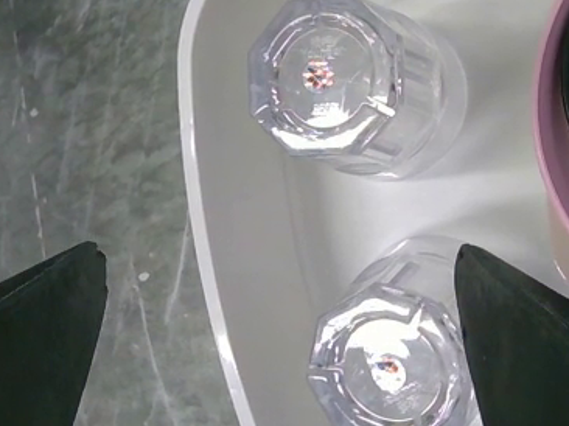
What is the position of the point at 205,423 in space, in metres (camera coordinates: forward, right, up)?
(0.380, -0.048, -0.128)

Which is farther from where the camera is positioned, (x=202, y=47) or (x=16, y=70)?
(x=16, y=70)

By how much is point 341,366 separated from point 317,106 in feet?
0.33

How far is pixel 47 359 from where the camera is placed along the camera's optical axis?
0.12 metres

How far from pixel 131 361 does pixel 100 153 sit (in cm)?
13.7

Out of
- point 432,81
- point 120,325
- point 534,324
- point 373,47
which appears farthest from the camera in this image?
point 120,325

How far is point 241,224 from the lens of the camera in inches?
11.53

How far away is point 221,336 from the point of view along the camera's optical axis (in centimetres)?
27.4

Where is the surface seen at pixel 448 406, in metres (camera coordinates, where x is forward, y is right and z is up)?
(0.222, 0.059, -0.070)

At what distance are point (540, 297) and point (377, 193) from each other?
21.5cm

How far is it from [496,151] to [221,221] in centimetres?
13.5

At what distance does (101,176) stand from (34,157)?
0.06 metres

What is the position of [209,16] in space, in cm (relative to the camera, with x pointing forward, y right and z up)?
(27.0, -3.4, 8.8)

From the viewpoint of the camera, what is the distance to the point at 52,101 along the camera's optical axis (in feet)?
1.36

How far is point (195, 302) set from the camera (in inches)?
14.84

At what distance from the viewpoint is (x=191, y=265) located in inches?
14.81

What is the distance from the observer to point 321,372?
9.53 inches

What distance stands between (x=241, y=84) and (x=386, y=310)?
13.2cm

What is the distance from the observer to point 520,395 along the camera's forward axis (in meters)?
0.10

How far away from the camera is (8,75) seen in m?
0.43

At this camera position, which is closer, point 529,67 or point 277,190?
point 529,67

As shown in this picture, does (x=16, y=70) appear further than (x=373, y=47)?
Yes

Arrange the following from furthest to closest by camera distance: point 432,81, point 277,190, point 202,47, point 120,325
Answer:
point 120,325 → point 277,190 → point 202,47 → point 432,81
